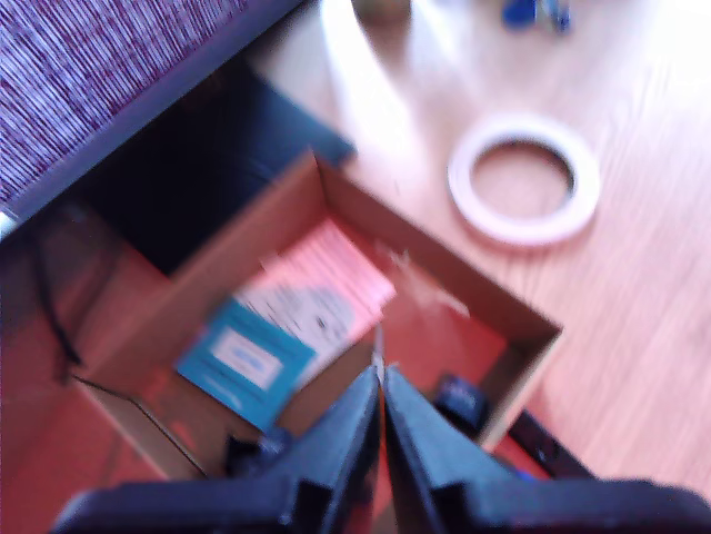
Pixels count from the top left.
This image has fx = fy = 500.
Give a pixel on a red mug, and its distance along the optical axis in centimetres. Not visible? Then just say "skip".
skip

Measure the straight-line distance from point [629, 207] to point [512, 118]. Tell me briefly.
The direct distance between point [629, 207] and point [512, 118] works out to 11.7cm.

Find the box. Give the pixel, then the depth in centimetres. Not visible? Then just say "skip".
[436, 254], 33.2cm

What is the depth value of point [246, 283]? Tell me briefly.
The distance between the lens and point [246, 283] is 37.4cm.

